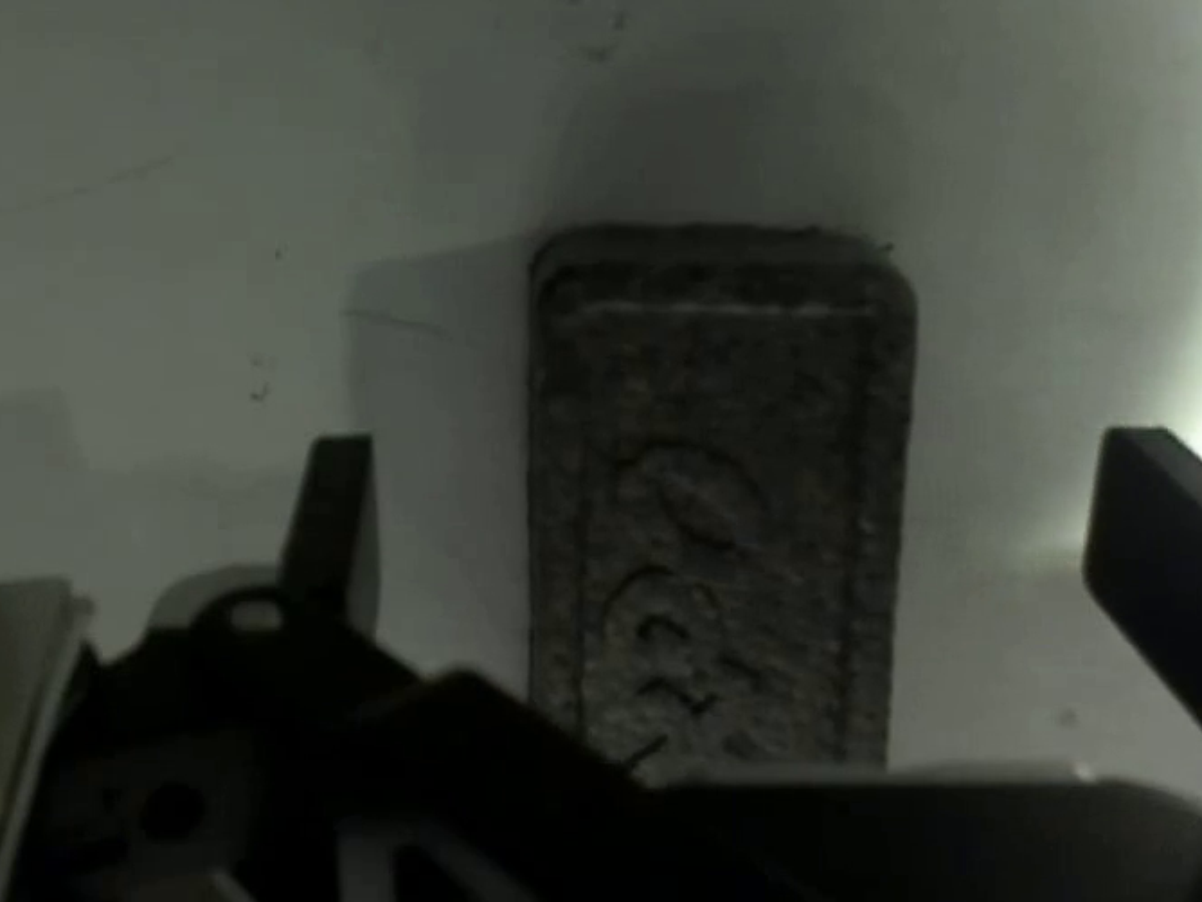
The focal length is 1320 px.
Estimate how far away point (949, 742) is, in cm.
20.8
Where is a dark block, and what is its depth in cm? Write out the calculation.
Pixel: (720, 505)
Endpoints: (528, 504), (902, 504)
Size in pixels = 902 - 528 = 374 px
True size ≈ 4.9 cm
Distance from the camera = focal length * true size / size in pixels = 1320 * 4.9 / 374 = 17.3 cm
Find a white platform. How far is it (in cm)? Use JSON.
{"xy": [112, 269], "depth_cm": 20.9}
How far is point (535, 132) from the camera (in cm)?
19.8
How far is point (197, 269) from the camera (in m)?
0.207
